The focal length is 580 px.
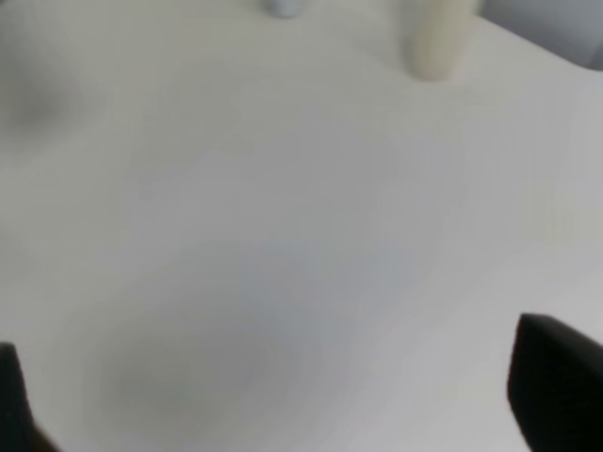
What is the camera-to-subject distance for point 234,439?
35.6cm

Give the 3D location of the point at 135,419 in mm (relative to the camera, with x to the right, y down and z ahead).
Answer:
(-107, 113, 364)

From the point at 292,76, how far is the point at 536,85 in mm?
222

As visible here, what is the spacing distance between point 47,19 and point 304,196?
0.341m

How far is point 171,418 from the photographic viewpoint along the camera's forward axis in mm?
364

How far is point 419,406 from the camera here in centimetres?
36.7

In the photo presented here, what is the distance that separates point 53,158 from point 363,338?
0.297 metres

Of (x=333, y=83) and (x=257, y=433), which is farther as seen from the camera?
(x=333, y=83)

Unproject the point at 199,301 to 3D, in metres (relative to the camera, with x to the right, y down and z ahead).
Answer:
(-0.076, 0.045, 0.409)

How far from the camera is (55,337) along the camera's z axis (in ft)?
1.298

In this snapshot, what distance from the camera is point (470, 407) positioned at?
368 mm

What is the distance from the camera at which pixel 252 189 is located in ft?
1.515

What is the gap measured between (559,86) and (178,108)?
344mm

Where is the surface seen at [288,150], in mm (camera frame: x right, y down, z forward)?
(-15, -74, 484)

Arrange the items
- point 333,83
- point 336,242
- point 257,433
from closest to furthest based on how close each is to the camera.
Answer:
point 257,433
point 336,242
point 333,83

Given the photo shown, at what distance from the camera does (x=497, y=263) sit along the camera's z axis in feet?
1.396

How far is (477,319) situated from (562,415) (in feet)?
1.016

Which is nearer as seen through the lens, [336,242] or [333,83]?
[336,242]

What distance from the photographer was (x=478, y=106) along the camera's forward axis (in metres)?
0.515

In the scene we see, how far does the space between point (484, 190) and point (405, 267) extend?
0.327 ft

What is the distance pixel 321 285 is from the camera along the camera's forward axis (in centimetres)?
41.4

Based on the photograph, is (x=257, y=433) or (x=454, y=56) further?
(x=454, y=56)

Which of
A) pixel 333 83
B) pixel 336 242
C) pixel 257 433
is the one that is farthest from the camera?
pixel 333 83
